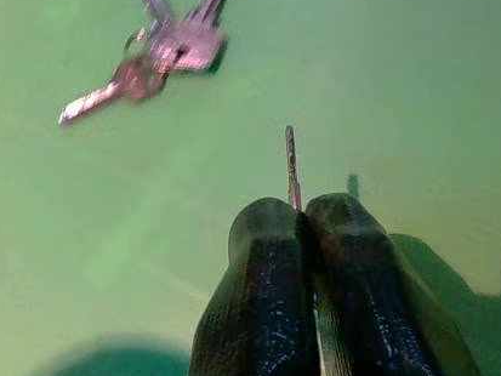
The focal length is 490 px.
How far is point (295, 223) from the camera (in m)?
0.087
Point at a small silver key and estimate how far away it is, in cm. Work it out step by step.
Pixel: (136, 83)
Edges: (60, 117), (153, 70)
Apparent span = sqrt((153 - 60)^2 + (117 - 70)^2) = 104 px
True span: about 3.6 cm
Distance from the camera = focal length * true span / apparent span = 490 * 3.6 / 104 = 17.0 cm
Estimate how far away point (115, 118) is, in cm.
16.0
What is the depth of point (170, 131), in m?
0.153
